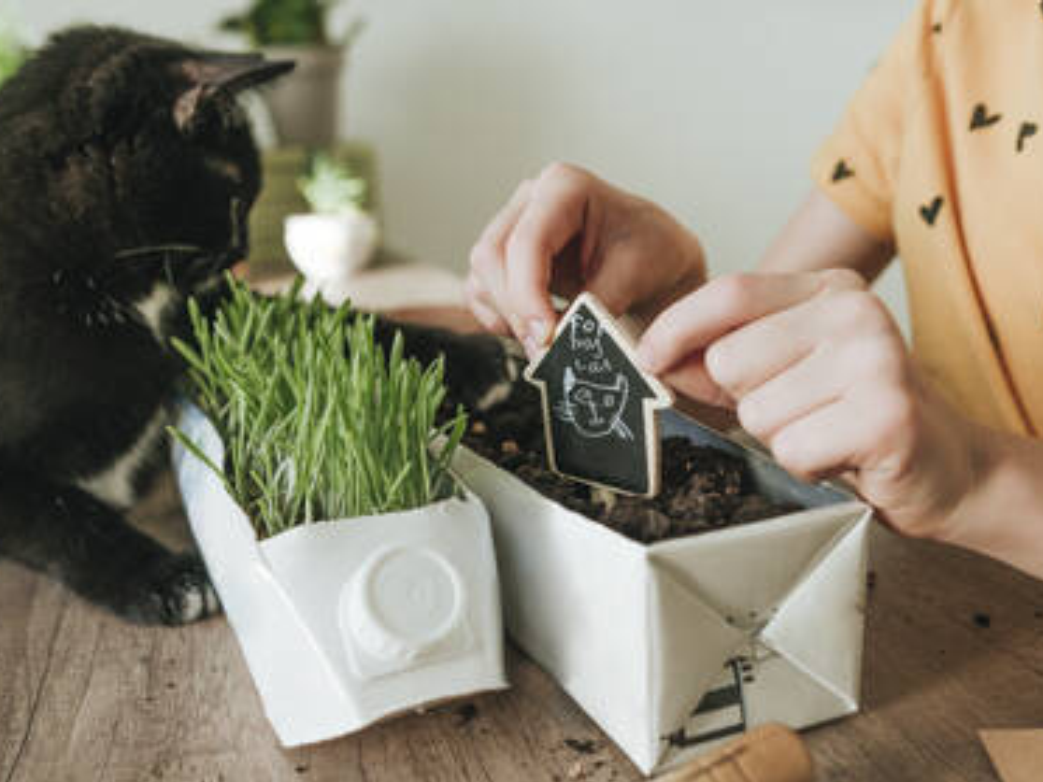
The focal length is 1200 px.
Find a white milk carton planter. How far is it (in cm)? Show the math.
Pixel: (688, 609)
Edge pixels: (503, 581), (862, 634)
Size in the image = √((862 - 503)² + (634 - 581)²) = 363 px
Real size ≈ 12.8 cm
Distance from the camera = focal length × real size / size in the image = 1200 × 12.8 / 363 = 42.3 cm
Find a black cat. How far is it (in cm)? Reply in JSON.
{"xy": [49, 329], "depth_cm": 58.5}
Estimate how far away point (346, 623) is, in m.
0.42
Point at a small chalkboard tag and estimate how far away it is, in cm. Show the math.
Pixel: (598, 402)
Edge pixels: (570, 306), (626, 491)
Size in the image = √((626 - 570)² + (491 - 306)²) = 193 px
Real size ≈ 7.9 cm
Distance from the camera = focal length × real size / size in the image = 1200 × 7.9 / 193 = 49.1 cm
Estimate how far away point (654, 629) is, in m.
0.40
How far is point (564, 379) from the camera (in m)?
0.51
